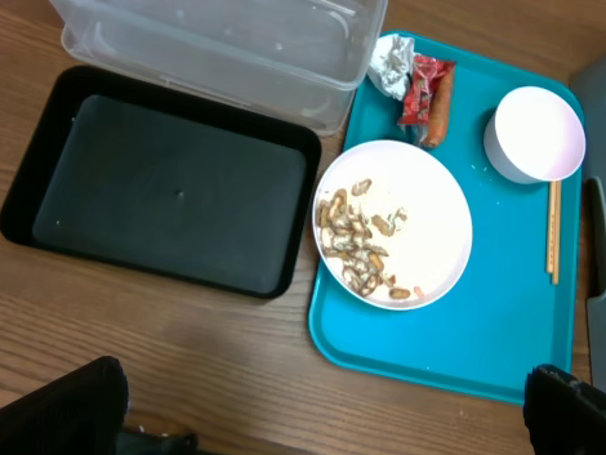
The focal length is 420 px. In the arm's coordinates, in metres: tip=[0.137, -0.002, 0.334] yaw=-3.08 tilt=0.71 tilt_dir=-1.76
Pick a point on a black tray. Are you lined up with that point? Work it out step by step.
Black tray: at (164, 181)
Spot straight below the gripper: (253, 341)
Error right in the picture ≈ -0.101 m
Error up in the picture ≈ 0.164 m
Picture right, in the arm's axes = (cos(yaw), sin(yaw)) = (cos(-3.08), sin(-3.08)) = (-0.998, -0.062)
Picture up, in the arm's axes = (-sin(yaw), cos(yaw)) = (0.062, -0.998)
Move = error right * picture right + error up * picture up = -0.101 * (-0.998, -0.062) + 0.164 * (0.062, -0.998) = (0.111, -0.157) m
Goal = tip + move = (0.137, -0.002) + (0.111, -0.157) = (0.248, -0.159) m
Length of the move = sqrt(0.111^2 + (-0.157)^2) = 0.192 m
Lined up (within 0.02 m)? 0.192 >= 0.02, so no
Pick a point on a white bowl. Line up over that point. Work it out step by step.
White bowl: at (417, 186)
Spot straight below the gripper: (253, 341)
Error right in the picture ≈ 0.174 m
Error up in the picture ≈ 0.173 m
Picture right, in the arm's axes = (cos(yaw), sin(yaw)) = (cos(-3.08), sin(-3.08)) = (-0.998, -0.062)
Picture up, in the arm's axes = (-sin(yaw), cos(yaw)) = (0.062, -0.998)
Move = error right * picture right + error up * picture up = 0.174 * (-0.998, -0.062) + 0.173 * (0.062, -0.998) = (-0.163, -0.183) m
Goal = tip + move = (0.137, -0.002) + (-0.163, -0.183) = (-0.026, -0.185) m
Length of the move = sqrt((-0.163)^2 + (-0.183)^2) = 0.245 m
Lined up before the move (within 0.02 m)? 0.245 >= 0.02, so no
